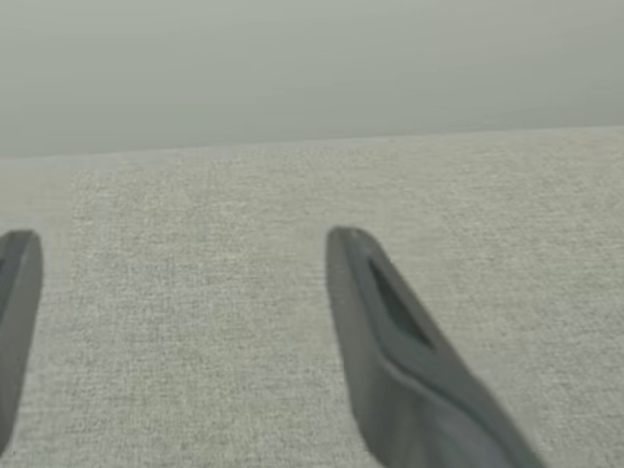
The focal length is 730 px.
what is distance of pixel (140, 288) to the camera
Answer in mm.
299 mm

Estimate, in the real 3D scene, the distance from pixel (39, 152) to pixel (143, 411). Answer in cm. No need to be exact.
47 cm

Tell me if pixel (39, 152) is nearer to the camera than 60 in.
yes

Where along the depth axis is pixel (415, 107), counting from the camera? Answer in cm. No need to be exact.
65 cm

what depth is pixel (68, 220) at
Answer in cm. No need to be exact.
34 cm

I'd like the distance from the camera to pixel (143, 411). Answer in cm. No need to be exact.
25 cm

